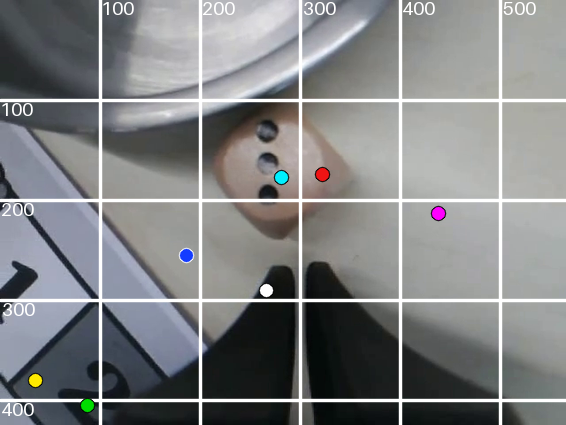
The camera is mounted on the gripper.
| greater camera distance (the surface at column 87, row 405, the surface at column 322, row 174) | the surface at column 87, row 405 |
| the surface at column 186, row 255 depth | 14.2 centimeters |
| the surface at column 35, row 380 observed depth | 14.9 centimeters |
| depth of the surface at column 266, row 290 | 9.9 centimeters |
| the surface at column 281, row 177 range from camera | 10.9 centimeters |
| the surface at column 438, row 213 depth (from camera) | 13.1 centimeters |
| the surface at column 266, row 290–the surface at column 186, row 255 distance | 5.1 centimeters |
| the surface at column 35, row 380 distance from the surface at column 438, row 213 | 14.3 centimeters |
